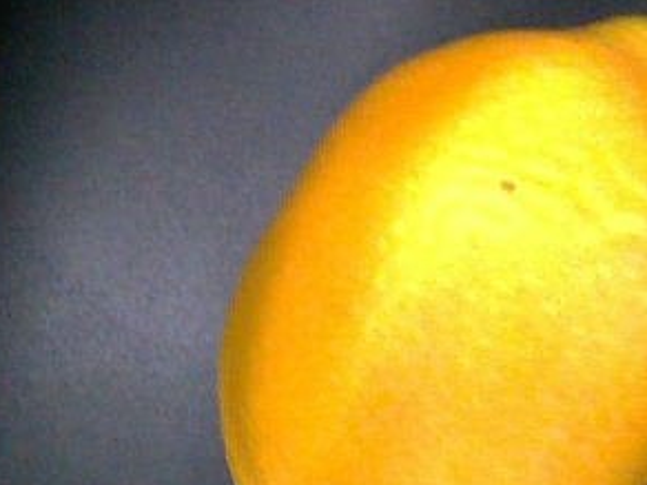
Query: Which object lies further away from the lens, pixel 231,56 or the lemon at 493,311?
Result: pixel 231,56
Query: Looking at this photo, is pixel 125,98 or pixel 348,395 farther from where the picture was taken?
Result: pixel 125,98
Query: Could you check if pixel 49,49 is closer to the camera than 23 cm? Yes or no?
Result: yes
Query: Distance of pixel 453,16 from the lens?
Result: around 14.7 cm
